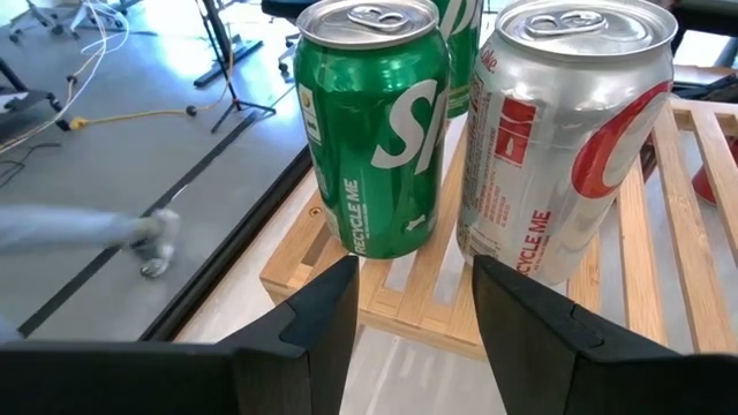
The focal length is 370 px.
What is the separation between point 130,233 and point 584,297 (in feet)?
5.941

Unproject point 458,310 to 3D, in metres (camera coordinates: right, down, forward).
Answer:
(0.044, 0.051, 0.190)

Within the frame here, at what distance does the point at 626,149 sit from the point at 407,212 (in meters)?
0.092

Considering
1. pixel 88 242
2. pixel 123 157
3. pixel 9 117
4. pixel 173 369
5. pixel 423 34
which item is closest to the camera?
pixel 173 369

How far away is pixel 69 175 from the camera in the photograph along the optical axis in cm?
198.4

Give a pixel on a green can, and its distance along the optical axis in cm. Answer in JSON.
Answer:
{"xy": [369, 127], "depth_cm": 14.3}

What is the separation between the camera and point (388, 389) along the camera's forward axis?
331 millimetres

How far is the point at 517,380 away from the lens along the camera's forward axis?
0.253ft

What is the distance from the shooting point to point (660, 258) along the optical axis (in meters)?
0.216

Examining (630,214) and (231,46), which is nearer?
(630,214)

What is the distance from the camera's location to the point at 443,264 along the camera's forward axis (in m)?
0.212

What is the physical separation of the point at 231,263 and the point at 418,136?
1.134ft

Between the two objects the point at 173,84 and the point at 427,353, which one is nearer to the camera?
the point at 427,353

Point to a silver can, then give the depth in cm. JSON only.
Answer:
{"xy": [566, 137], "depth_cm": 12.0}

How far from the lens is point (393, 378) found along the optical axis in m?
0.337

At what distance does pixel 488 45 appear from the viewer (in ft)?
0.428

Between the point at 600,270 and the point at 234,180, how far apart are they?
1843mm

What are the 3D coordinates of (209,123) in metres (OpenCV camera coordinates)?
(-0.993, -0.534, 2.269)

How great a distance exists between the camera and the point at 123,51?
123.57 inches
